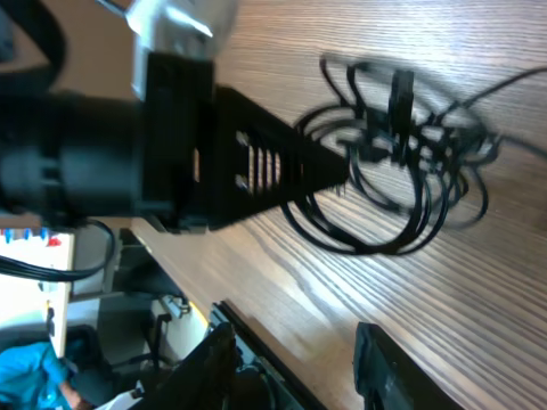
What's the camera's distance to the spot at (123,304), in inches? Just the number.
99.7

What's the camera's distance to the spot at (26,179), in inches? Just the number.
6.0

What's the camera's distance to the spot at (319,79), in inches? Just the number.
15.5

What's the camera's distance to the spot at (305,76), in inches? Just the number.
16.1

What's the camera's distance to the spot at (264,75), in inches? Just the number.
18.3

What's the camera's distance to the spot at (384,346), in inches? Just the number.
3.0

